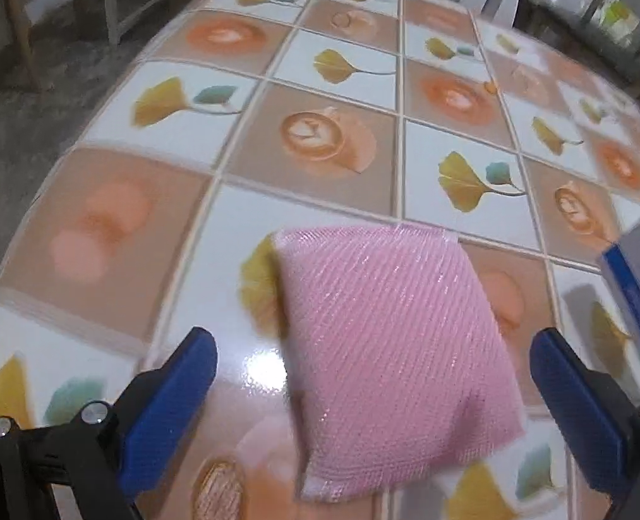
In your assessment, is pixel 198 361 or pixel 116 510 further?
pixel 198 361

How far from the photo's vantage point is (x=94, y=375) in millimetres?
133

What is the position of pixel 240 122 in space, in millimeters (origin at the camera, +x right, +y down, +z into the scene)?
(-50, -82, 223)

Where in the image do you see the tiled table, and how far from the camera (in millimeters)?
[304,131], 232 millimeters

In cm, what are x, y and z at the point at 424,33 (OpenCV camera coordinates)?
(10.8, -24.3, 35.4)

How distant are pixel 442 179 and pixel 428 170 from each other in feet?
0.035

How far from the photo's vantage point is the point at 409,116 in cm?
26.2

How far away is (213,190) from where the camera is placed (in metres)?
0.193

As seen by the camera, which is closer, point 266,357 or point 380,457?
point 380,457

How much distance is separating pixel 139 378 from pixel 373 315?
90 millimetres

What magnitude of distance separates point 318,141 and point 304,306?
0.119m

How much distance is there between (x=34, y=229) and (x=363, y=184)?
0.184 metres

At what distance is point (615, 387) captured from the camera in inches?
2.76

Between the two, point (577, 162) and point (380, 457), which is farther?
point (577, 162)

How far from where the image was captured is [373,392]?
13.3 cm

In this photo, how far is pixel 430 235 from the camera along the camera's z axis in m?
0.173

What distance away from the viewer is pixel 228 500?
0.123 m

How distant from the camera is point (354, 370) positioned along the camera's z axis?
13.6 centimetres
